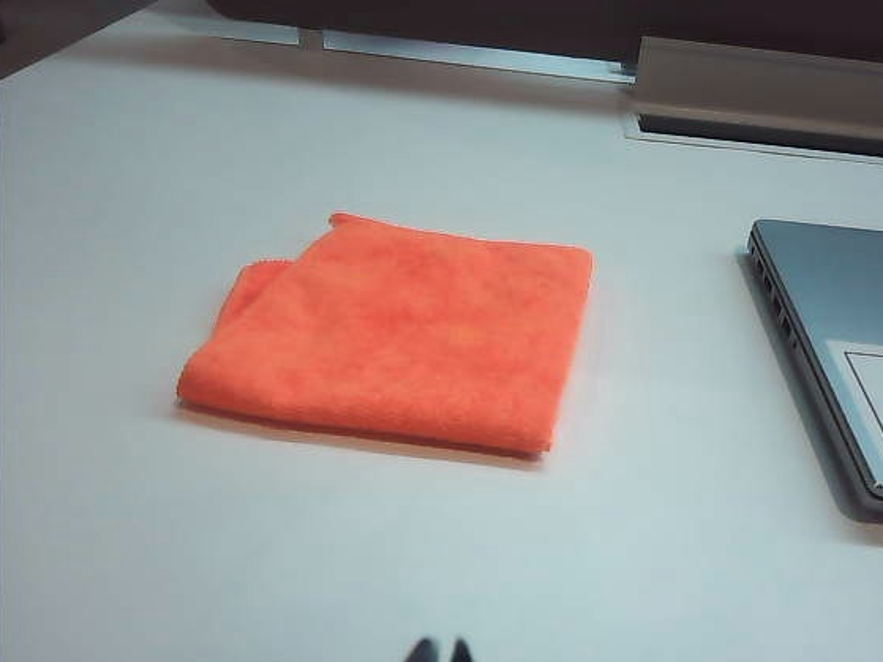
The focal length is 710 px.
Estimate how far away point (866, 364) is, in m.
0.332
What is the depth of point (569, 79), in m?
0.712
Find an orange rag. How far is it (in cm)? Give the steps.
Position in the image: (409, 332)
Opposite edges: (224, 305), (571, 355)
Size in the image = sqrt((571 - 224)^2 + (355 - 305)^2) = 351 px
True size ≈ 16.5 cm
Distance from the camera = focal length * true size / size in the image = 710 * 16.5 / 351 = 33.4 cm
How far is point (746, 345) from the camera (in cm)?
37.3
